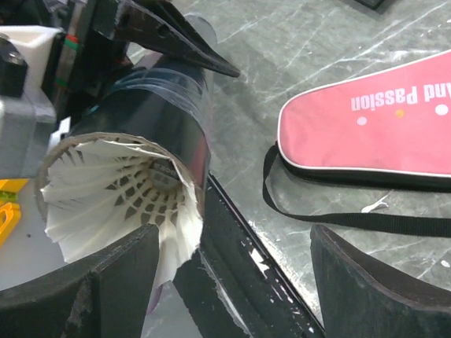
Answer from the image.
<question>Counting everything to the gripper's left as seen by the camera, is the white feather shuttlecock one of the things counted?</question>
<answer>yes</answer>
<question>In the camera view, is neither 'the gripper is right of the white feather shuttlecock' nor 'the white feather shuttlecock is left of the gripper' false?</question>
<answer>yes</answer>
